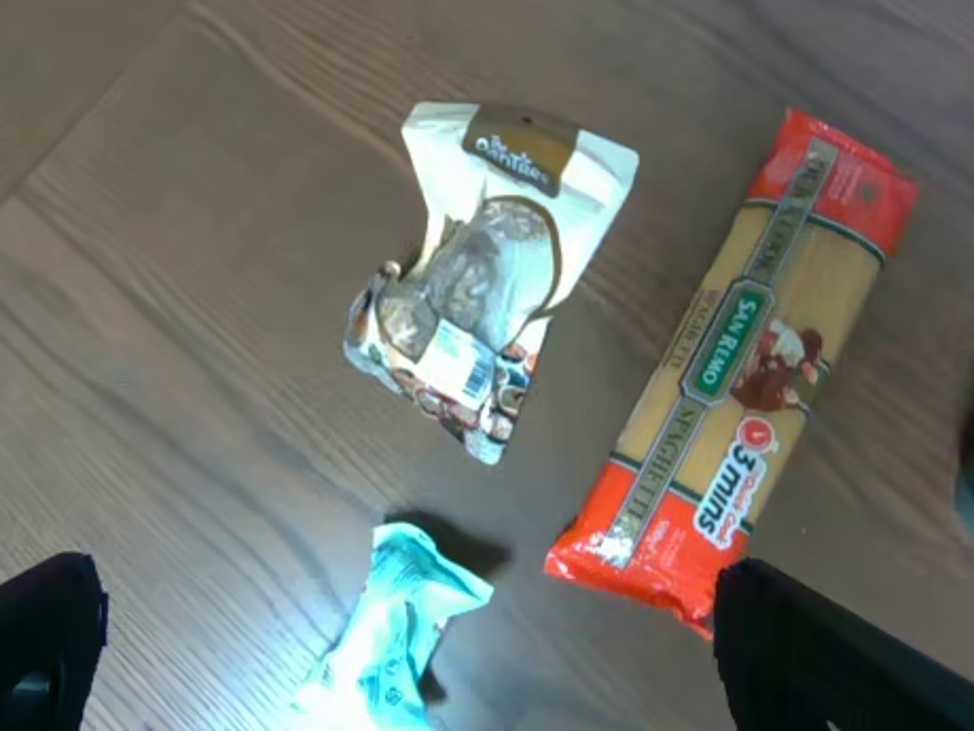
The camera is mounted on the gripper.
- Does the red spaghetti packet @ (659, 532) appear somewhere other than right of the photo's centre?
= no
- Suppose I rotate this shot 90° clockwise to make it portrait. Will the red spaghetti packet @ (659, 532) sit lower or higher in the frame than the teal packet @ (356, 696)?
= lower
